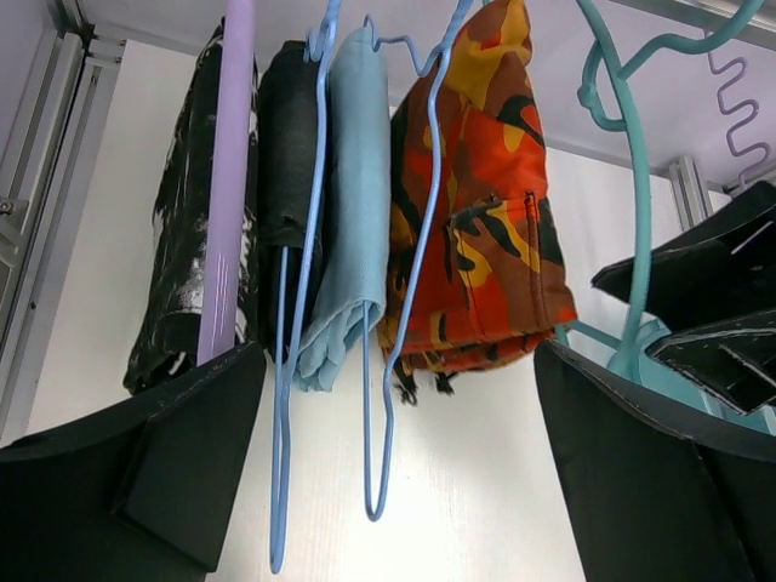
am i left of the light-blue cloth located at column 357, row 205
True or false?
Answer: False
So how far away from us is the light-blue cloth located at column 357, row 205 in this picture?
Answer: 35cm
